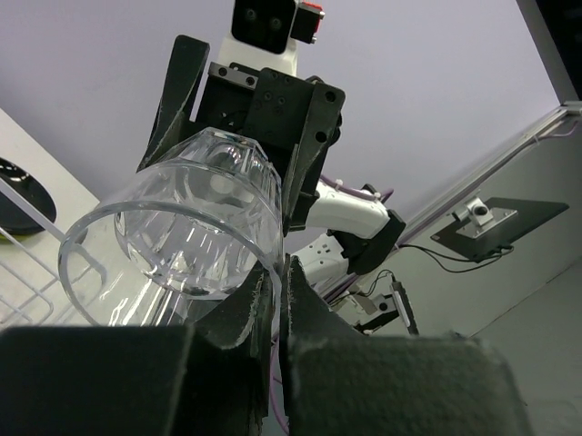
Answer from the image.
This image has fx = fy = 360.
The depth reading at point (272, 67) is 0.262 m.
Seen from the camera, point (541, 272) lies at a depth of 2.996 m.
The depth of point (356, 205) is 0.486 m.
